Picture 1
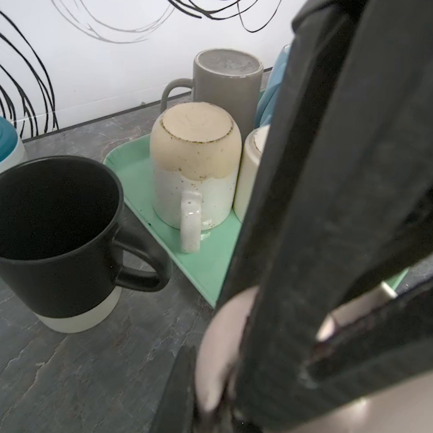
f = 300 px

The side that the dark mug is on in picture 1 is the left.
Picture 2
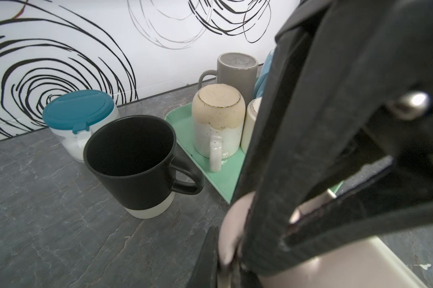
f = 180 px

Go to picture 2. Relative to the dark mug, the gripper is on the right.
